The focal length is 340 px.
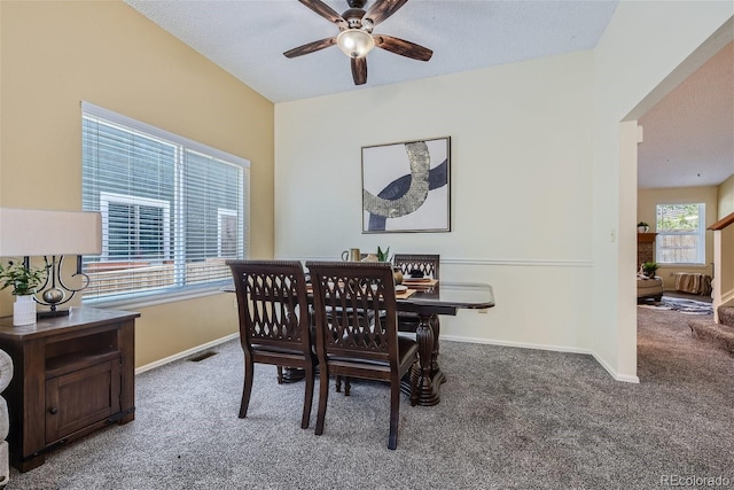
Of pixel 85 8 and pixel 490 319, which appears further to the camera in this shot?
pixel 490 319

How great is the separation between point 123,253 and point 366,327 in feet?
6.91

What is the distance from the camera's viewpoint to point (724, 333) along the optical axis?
10.3 feet

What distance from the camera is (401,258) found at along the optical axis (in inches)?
123

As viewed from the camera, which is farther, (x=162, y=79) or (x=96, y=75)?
(x=162, y=79)

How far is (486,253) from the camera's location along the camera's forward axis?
3447 mm

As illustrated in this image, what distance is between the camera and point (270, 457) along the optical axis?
62.9 inches

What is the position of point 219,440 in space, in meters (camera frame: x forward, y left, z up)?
(1.74, 0.76, -1.01)

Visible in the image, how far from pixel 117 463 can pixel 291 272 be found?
3.85ft

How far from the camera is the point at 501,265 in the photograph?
3.40m

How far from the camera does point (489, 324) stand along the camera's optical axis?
345 cm

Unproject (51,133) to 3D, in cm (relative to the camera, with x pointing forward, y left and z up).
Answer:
(214, 202, 71)

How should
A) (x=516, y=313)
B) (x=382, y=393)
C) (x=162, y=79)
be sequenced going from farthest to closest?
(x=516, y=313) → (x=162, y=79) → (x=382, y=393)

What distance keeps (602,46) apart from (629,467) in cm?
318

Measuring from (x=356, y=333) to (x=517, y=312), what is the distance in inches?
89.6

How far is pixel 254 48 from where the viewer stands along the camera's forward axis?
10.3ft

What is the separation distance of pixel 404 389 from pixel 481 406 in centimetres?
48

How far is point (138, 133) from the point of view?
8.80 ft

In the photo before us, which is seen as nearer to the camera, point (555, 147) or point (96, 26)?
point (96, 26)

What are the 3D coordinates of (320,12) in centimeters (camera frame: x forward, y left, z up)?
(215, 30, 149)

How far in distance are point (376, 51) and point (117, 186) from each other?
2487mm

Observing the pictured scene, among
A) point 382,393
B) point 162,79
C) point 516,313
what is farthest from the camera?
point 516,313

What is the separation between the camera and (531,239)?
3316mm
